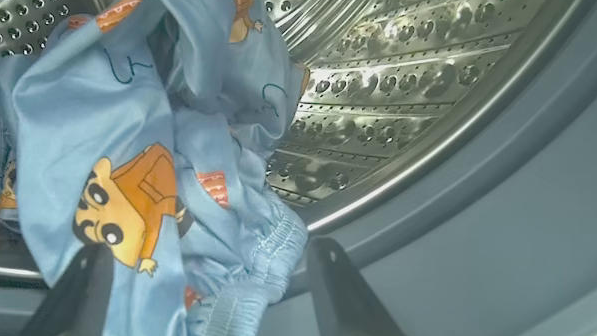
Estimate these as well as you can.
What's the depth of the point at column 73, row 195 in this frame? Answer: About 16 cm from the camera.
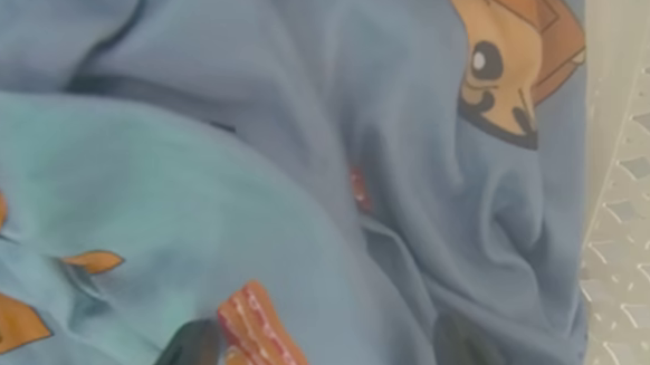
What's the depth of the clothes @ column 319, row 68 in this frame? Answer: About 10 cm from the camera.
